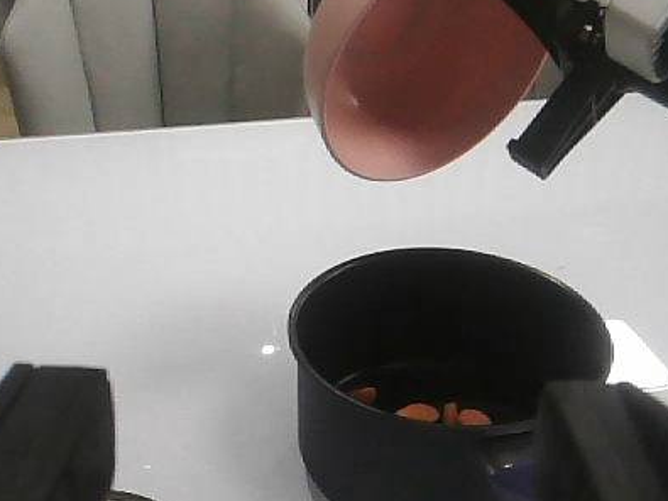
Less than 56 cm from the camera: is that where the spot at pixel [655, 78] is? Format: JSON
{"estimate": true}
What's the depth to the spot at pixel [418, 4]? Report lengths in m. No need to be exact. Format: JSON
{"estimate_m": 0.42}
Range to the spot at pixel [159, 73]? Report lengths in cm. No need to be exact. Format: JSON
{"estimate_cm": 140}
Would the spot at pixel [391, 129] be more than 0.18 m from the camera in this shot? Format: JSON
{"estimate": true}
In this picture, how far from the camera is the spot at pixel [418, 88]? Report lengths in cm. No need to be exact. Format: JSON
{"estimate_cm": 44}
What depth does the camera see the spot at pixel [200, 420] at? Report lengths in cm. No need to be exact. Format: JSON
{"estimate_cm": 51}
